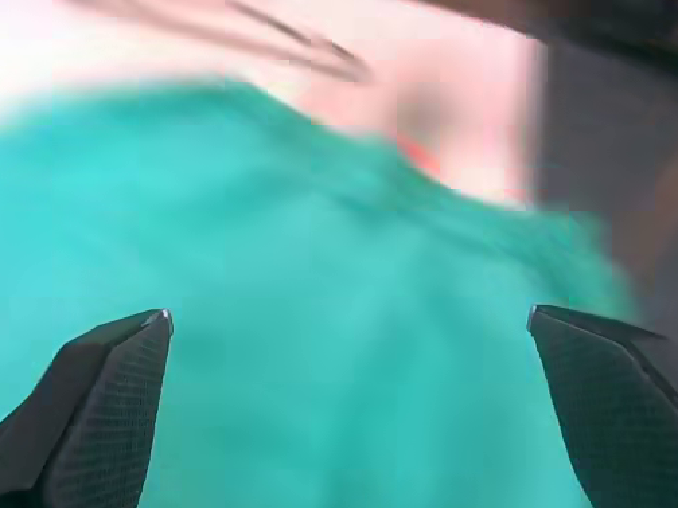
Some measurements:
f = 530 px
Query: Please report the distance between the lens and pixel (638, 460). Measure in inches. Answer in a sentence.
Result: The camera is separated from pixel (638, 460) by 2.8 inches.
Query: Ranking pixel (506, 116) and pixel (156, 332) by distance from the camera, which comes out farther? Answer in a sentence.
Result: Out of pixel (506, 116) and pixel (156, 332), the one further from the camera is pixel (506, 116).
Query: Please tell me whether pixel (349, 45) or pixel (144, 346) is farther from the camera. Answer in a sentence.
Result: Comparing how far pixel (349, 45) and pixel (144, 346) are from the camera, the farther is pixel (349, 45).
Query: Could you work out the distance between pixel (638, 460) and pixel (144, 346)? Measure in inches. Answer in a sentence.
Result: The direct distance between pixel (638, 460) and pixel (144, 346) works out to 3.0 inches.
Query: Compute the depth of pixel (584, 440) in camera coordinates. Measure in inches. Answer in a sentence.
Result: The distance between the lens and pixel (584, 440) is 3.4 inches.
